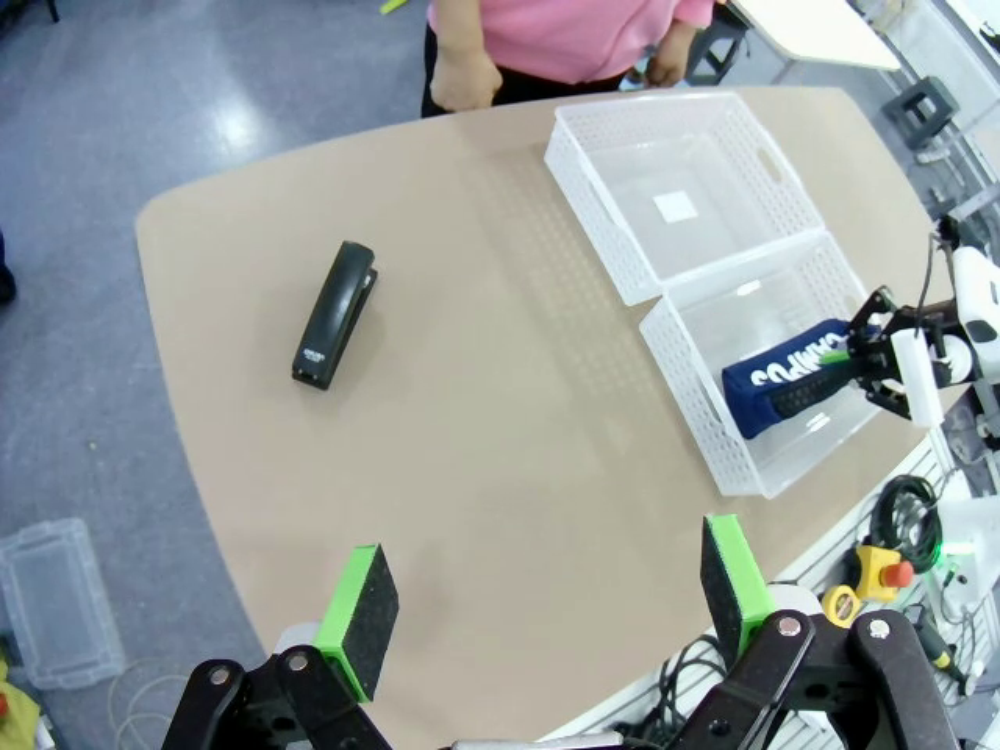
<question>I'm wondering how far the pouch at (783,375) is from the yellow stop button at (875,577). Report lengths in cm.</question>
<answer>41.4 centimetres</answer>
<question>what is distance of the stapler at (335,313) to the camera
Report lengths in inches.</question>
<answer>17.0 inches</answer>
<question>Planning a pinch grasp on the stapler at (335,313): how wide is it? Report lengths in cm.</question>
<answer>3.6 centimetres</answer>
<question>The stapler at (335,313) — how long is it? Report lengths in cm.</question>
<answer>12.0 centimetres</answer>
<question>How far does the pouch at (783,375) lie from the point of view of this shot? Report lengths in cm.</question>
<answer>49.7 centimetres</answer>
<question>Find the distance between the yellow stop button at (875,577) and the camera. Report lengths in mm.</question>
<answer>649 millimetres</answer>
